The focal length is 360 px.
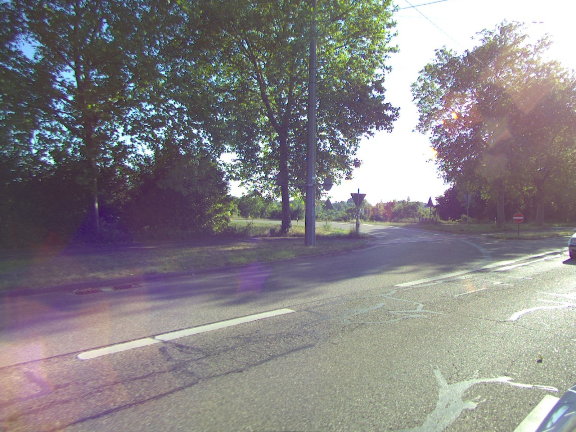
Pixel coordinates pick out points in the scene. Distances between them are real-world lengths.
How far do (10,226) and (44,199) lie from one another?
58.2 inches

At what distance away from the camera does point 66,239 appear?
14691mm

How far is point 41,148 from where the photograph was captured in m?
15.4

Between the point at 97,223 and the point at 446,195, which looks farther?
the point at 446,195

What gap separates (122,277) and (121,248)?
6323 millimetres

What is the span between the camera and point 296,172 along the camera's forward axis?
847 inches

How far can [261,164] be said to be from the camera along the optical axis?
72.9 feet

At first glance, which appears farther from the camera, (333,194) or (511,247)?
(333,194)

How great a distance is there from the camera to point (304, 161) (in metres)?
19.3

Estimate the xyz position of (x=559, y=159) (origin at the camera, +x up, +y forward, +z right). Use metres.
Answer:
(5.51, 35.81, 27.54)

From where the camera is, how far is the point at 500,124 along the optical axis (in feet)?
95.8

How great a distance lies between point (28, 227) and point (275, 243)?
9.75m

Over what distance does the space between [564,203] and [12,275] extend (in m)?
78.8

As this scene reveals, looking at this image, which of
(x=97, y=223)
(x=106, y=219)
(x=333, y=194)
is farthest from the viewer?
(x=333, y=194)

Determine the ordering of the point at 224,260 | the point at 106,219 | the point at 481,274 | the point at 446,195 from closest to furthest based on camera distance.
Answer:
the point at 481,274 → the point at 224,260 → the point at 106,219 → the point at 446,195

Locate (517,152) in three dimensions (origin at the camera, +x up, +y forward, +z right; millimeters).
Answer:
(4577, 26456, 17148)

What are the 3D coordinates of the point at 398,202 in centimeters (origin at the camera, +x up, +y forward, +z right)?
(243, 6509, 2022)

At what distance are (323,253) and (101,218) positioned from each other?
11742 millimetres

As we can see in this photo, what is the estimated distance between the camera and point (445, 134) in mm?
34638

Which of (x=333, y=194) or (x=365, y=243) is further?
(x=333, y=194)

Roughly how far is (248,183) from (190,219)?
4642 millimetres

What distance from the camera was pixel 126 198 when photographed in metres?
17.9

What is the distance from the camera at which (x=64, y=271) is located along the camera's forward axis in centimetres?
818
